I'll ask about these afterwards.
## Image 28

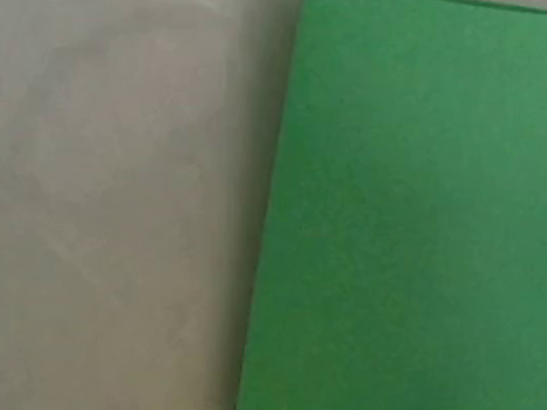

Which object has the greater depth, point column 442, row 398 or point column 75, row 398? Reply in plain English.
Of the pair point column 442, row 398 and point column 75, row 398, the one farther out is point column 442, row 398.

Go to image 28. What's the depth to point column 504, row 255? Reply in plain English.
Looking through the camera, point column 504, row 255 is about 88 millimetres away.

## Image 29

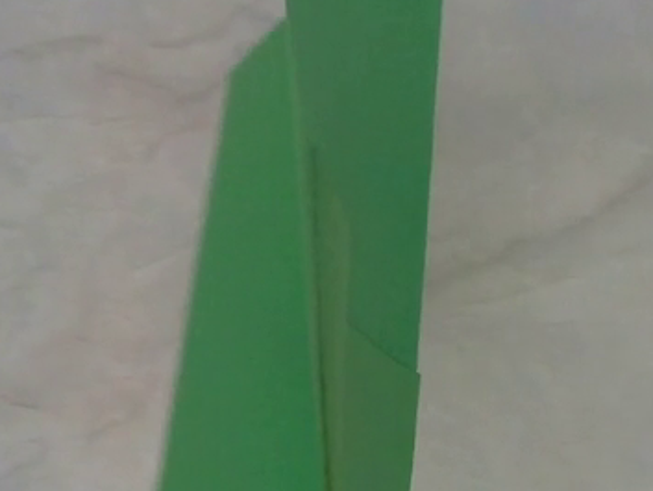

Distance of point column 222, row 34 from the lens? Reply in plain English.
From the lens, point column 222, row 34 is about 319 millimetres away.

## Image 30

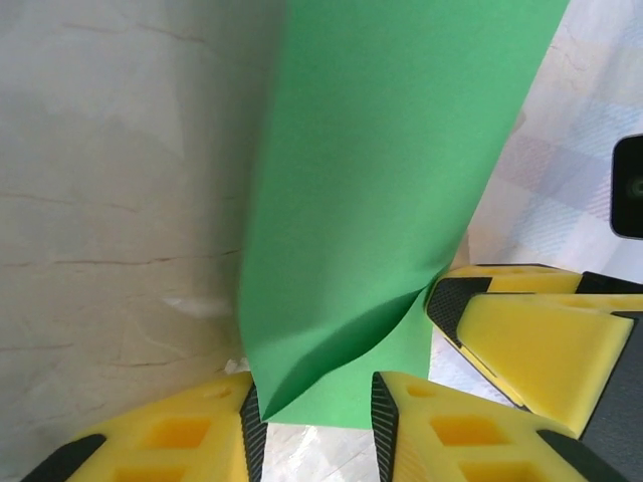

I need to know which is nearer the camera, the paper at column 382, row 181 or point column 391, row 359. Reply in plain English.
Looking at the paper at column 382, row 181 and point column 391, row 359, the camera sits closer to the paper at column 382, row 181.

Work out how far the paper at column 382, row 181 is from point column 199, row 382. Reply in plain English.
distance from the paper at column 382, row 181 to point column 199, row 382 is roughly 63 millimetres

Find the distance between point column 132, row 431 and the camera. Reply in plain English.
In camera coordinates, point column 132, row 431 has a depth of 64 millimetres.

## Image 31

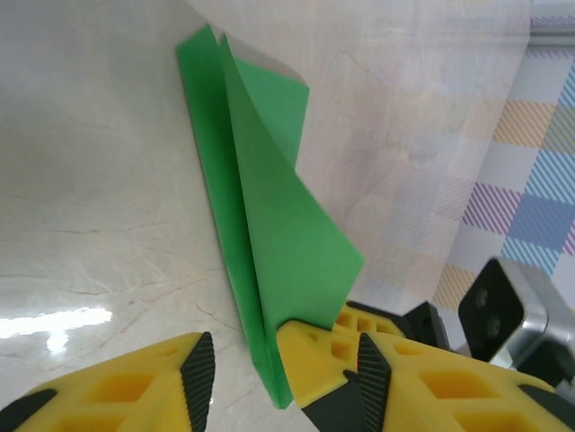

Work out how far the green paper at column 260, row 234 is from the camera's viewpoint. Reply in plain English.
From where the picture was taken, the green paper at column 260, row 234 is about 150 millimetres away.

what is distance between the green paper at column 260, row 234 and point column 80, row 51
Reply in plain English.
distance from the green paper at column 260, row 234 to point column 80, row 51 is roughly 89 millimetres

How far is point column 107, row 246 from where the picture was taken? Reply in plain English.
Point column 107, row 246 sits 124 millimetres from the camera.

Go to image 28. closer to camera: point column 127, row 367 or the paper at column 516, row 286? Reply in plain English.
Looking at point column 127, row 367 and the paper at column 516, row 286, the camera sits closer to point column 127, row 367.

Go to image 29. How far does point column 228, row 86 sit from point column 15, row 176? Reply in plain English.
The segment joining point column 15, row 176 and point column 228, row 86 has a length of 115 millimetres.

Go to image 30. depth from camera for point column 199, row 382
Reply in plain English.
From the lens, point column 199, row 382 is about 88 millimetres away.

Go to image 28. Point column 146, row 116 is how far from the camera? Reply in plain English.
The distance between the lens and point column 146, row 116 is 63 millimetres.

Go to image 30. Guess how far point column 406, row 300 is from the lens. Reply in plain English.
Point column 406, row 300 sits 133 millimetres from the camera.

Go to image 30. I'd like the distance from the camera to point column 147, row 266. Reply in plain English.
Point column 147, row 266 has a depth from the camera of 65 millimetres.

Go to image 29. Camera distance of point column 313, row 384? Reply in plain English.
The image puts point column 313, row 384 at a depth of 285 millimetres.

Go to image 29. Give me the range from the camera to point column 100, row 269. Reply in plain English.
The distance between the lens and point column 100, row 269 is 323 millimetres.

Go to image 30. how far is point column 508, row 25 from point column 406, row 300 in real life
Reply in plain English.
distance from point column 406, row 300 to point column 508, row 25 is roughly 84 millimetres

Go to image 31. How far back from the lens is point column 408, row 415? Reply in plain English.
The distance from the camera to point column 408, row 415 is 65 millimetres.

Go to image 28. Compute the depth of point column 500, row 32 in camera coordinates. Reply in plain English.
Along the camera's viewing axis, point column 500, row 32 is 78 millimetres out.

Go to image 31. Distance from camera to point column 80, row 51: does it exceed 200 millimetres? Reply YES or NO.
NO.

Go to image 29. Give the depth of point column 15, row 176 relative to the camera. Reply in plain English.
The estimated depth of point column 15, row 176 from the camera is 345 millimetres.

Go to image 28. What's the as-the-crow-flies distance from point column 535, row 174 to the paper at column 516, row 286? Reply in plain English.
Straight-line distance, point column 535, row 174 to the paper at column 516, row 286: 14 millimetres.

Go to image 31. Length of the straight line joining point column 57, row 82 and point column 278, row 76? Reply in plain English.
The estimated distance from point column 278, row 76 to point column 57, row 82 is 94 millimetres.

